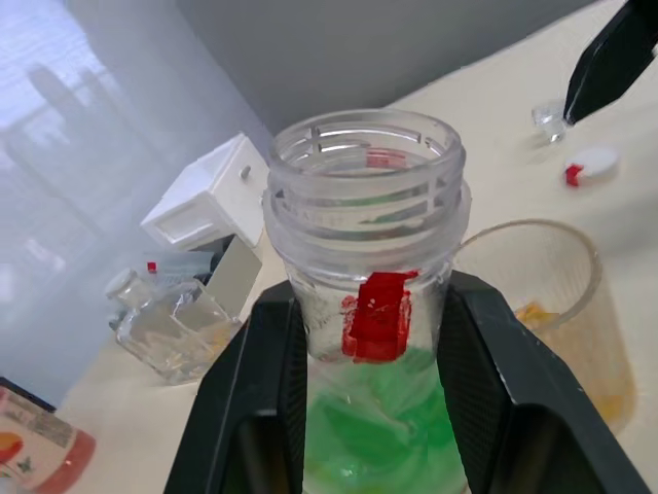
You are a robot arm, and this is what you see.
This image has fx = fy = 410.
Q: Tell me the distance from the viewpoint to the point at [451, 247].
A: 7.1 centimeters
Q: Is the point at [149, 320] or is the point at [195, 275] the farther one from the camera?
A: the point at [195, 275]
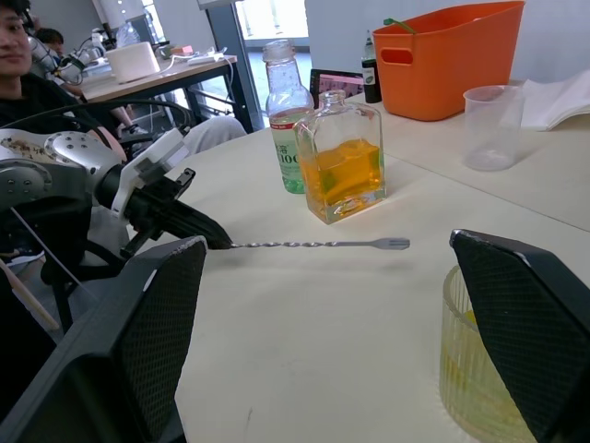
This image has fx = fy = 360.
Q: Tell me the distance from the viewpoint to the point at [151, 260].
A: 7.2 centimeters
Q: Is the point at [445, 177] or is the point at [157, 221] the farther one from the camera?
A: the point at [445, 177]
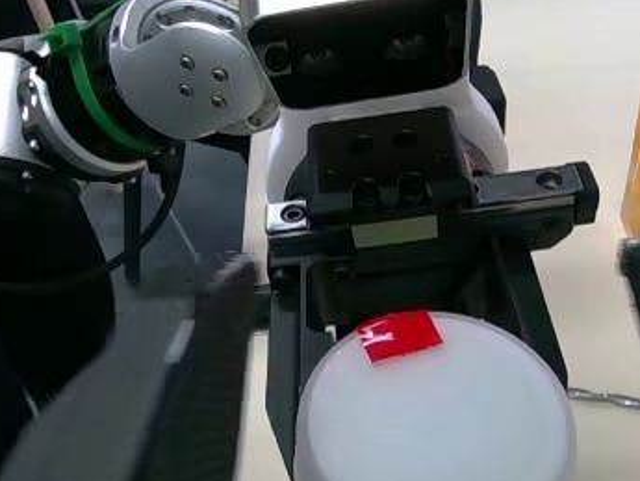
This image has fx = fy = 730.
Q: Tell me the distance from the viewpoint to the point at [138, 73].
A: 25.8 centimeters
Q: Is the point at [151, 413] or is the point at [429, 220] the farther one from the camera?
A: the point at [429, 220]
